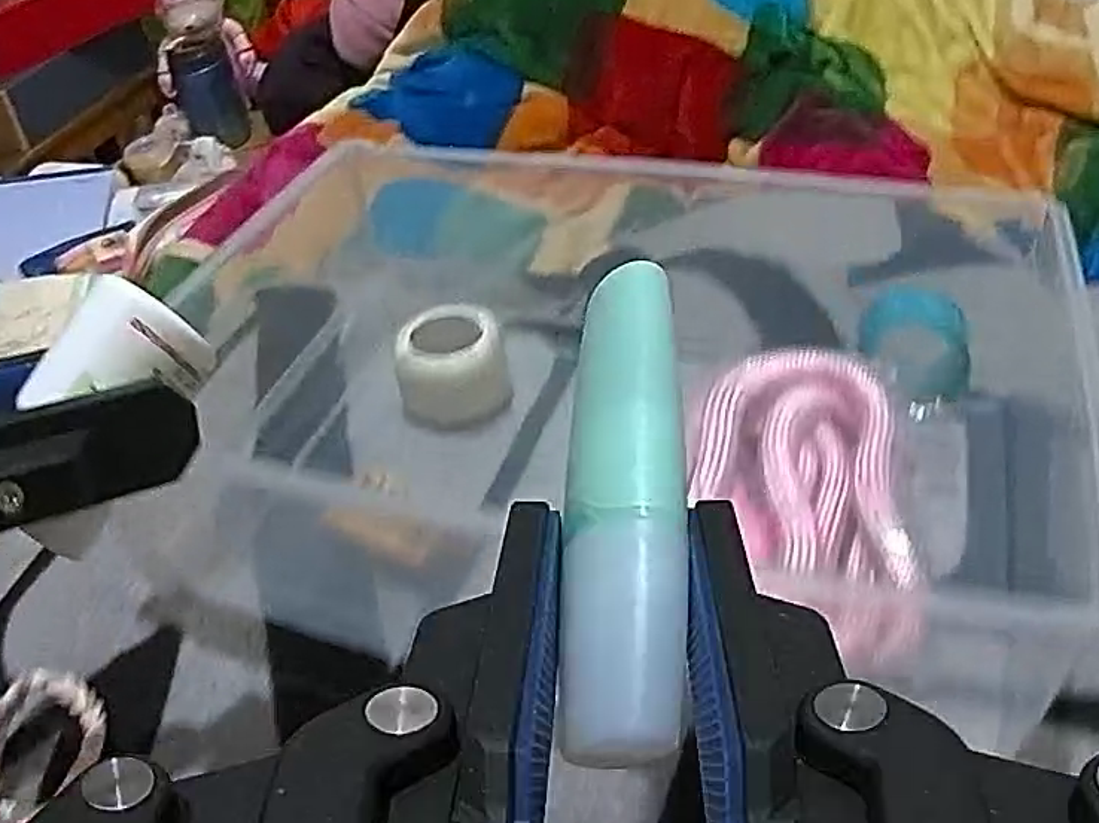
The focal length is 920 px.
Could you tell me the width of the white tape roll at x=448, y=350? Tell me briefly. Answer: Something like 3.7 centimeters.
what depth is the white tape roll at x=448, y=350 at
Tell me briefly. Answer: The white tape roll at x=448, y=350 sits about 31.4 centimeters away.
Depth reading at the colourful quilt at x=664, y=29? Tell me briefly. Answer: It's roughly 71.8 centimeters from the lens.
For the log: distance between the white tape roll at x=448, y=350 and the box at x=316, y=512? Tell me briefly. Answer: About 12.5 centimeters.
